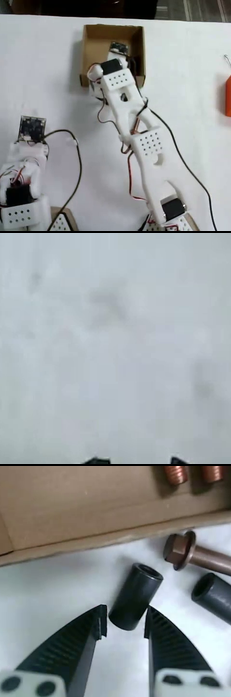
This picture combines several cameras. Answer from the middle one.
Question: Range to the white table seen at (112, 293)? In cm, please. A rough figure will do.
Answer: 21

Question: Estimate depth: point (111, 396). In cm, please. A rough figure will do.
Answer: 19

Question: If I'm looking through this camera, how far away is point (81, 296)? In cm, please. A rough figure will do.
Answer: 21

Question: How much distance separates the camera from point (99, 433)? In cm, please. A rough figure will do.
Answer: 18

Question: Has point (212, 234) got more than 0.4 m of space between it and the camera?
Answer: No.

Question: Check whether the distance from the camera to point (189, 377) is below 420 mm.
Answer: Yes.

